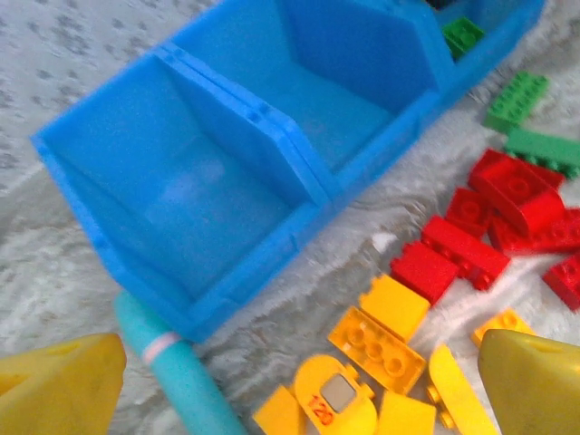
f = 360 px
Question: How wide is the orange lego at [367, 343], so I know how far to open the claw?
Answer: 3 centimetres

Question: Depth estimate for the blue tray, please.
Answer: 41 centimetres

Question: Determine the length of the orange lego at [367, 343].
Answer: 6 centimetres

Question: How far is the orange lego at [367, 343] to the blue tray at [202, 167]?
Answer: 26 centimetres

